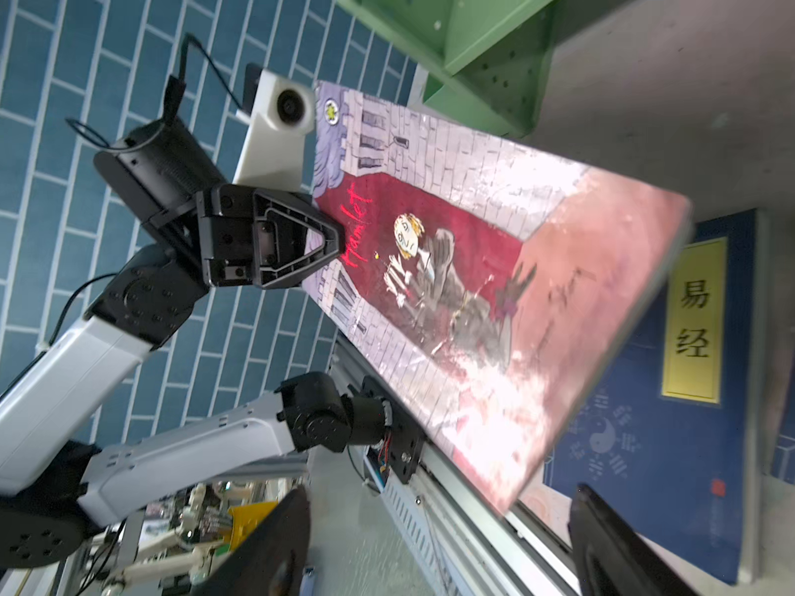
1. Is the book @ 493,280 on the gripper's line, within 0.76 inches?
no
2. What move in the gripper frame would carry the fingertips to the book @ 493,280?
1.0 inches to the right, 1.5 inches up, 2.4 inches forward
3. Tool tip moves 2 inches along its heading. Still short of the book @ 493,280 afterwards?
yes
